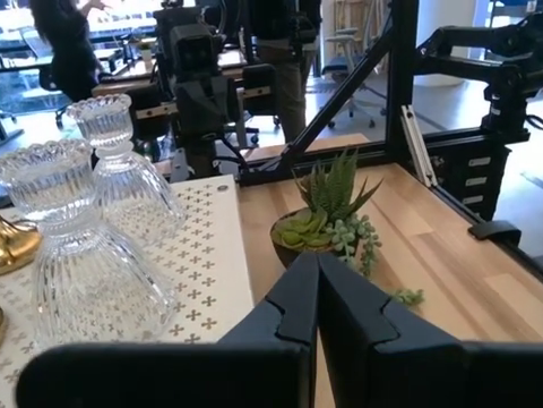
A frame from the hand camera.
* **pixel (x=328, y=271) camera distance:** 9 centimetres
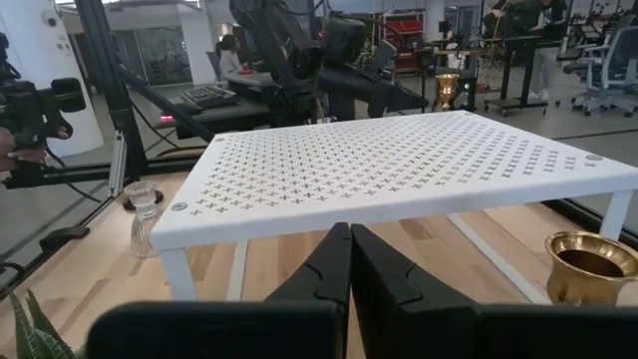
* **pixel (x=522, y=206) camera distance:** 48 centimetres
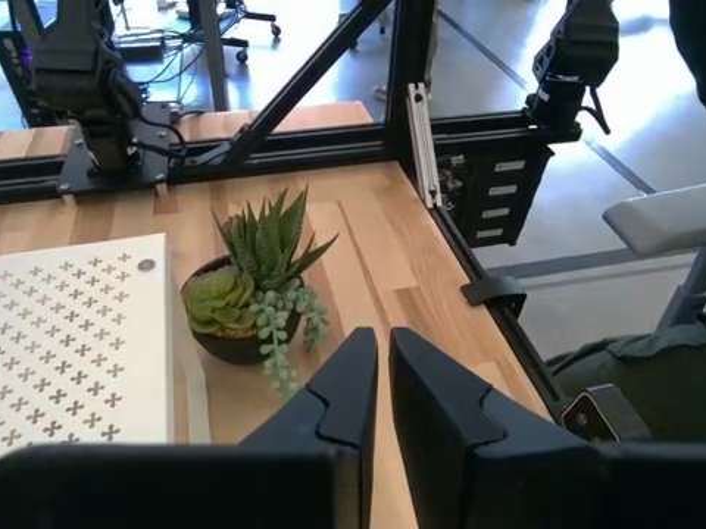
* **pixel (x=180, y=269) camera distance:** 50 centimetres
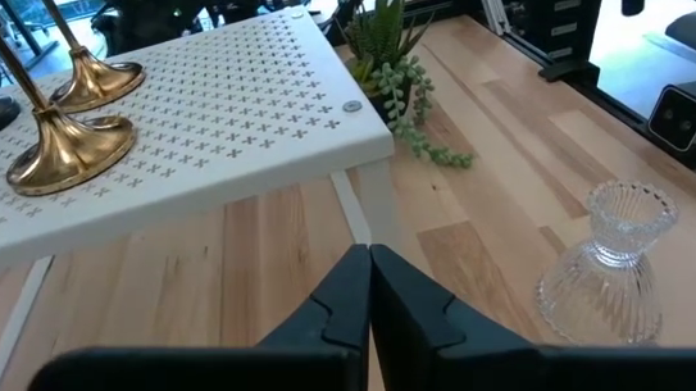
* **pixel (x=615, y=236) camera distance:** 22 centimetres
